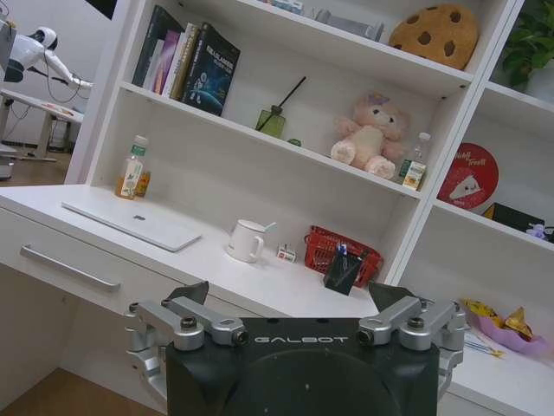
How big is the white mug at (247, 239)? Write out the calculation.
Real size: about 10.4 cm
Edge pixels: (240, 260), (254, 223)
Apparent size = sqrt((254 - 240)^2 + (260 - 223)^2) = 40 px
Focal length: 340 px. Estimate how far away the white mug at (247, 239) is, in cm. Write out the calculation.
Depth = focal length * real size / apparent size = 340 * 10.4 / 40 = 88.4 cm
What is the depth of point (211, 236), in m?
1.016
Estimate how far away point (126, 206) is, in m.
0.961
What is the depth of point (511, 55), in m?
0.952
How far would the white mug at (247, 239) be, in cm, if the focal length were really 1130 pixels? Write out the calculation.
Depth = focal length * real size / apparent size = 1130 * 10.4 / 40 = 293.8 cm
